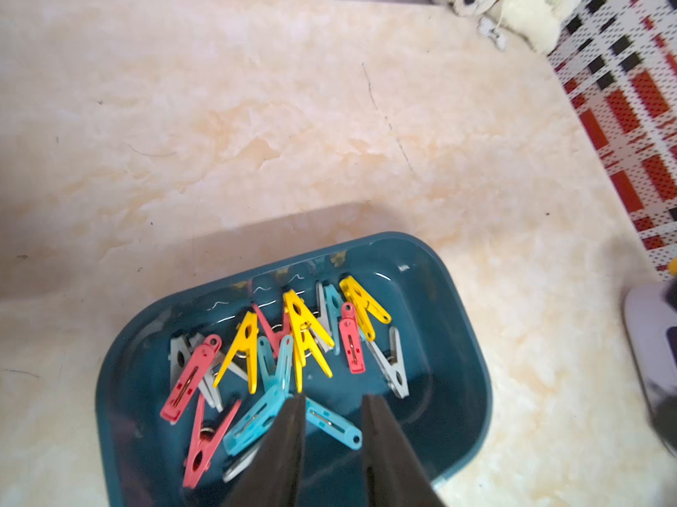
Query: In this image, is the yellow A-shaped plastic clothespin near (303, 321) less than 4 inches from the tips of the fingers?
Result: No.
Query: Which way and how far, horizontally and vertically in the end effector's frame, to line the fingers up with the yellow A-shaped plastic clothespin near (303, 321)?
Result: Left by 0.9 inches, then down by 2.5 inches.
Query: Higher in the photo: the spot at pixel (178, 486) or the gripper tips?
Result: The gripper tips.
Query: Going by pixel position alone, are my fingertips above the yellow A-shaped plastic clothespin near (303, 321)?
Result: No.
